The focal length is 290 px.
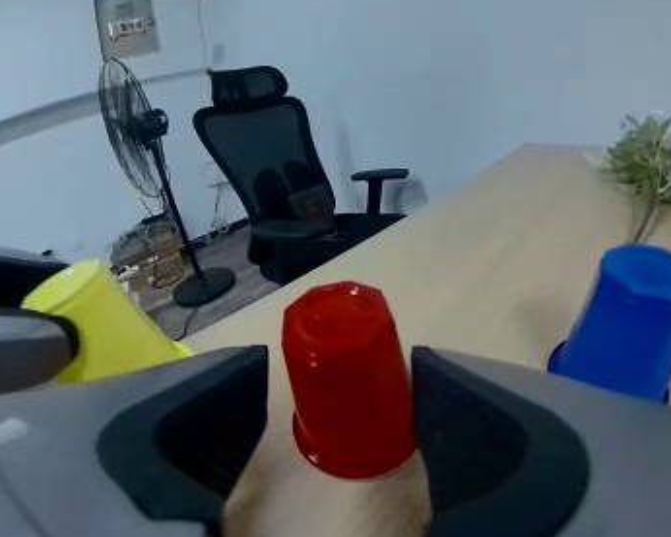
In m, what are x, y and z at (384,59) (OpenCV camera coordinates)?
(0.193, -0.787, 0.918)

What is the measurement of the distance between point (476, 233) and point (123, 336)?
0.334 m

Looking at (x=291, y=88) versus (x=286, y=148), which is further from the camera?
(x=291, y=88)

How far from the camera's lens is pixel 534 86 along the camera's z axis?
0.612 meters

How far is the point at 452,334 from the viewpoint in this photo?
0.207 meters

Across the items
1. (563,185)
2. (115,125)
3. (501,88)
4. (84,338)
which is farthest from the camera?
(115,125)

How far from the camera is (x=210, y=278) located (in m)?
1.925

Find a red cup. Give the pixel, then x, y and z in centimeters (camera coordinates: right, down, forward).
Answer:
(348, 380), at (0.5, 4.3, 11.1)

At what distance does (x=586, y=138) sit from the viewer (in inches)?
22.80

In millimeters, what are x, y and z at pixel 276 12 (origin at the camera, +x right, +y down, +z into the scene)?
(-335, -1375, 1193)

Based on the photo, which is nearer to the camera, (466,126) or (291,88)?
(466,126)

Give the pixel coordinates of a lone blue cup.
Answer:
(629,322)

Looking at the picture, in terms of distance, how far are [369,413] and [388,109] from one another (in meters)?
1.161

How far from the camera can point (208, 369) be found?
3.46 inches

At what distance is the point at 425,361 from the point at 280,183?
42.28 inches

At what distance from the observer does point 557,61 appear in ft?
1.729

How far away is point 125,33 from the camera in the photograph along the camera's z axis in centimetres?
147.0

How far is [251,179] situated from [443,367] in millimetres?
1018

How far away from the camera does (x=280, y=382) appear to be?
0.698 feet
